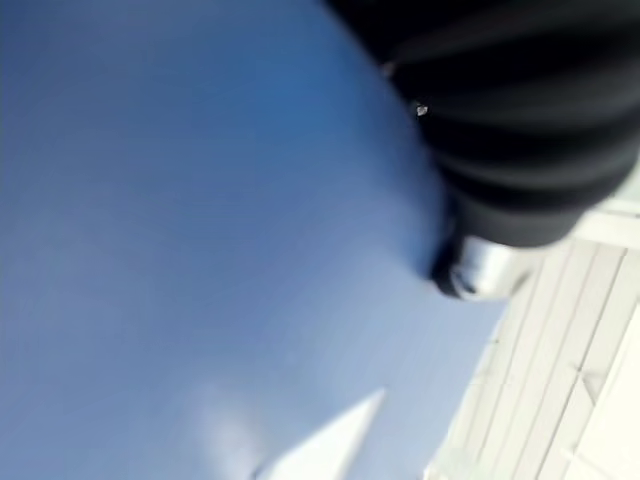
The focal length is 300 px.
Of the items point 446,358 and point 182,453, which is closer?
point 182,453

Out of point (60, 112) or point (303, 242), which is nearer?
point (60, 112)

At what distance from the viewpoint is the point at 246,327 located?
64 mm

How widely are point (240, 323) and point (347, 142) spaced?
43mm

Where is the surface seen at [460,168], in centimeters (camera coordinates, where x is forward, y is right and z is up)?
(6.4, 2.8, 1.6)

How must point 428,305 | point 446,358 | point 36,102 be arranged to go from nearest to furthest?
point 36,102, point 428,305, point 446,358

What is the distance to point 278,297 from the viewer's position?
2.60 inches

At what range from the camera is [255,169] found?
54mm

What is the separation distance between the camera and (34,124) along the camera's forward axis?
0.036 m

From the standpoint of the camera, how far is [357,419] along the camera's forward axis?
105 mm

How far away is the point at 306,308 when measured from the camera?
72mm

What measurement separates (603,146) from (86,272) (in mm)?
84

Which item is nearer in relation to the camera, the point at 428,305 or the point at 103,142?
the point at 103,142

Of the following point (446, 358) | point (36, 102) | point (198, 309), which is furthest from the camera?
point (446, 358)

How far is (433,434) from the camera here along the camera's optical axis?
0.148 meters

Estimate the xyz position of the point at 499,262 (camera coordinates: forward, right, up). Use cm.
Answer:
(8.0, 4.5, -0.4)

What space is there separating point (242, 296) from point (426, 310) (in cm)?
6.4

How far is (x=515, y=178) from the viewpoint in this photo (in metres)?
0.058

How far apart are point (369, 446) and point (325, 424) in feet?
0.156

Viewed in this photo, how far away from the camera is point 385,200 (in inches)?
2.83

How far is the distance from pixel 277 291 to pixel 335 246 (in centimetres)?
1.6

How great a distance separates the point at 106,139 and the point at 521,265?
100 mm

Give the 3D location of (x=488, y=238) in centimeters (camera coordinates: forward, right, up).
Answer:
(7.4, 4.0, 0.2)
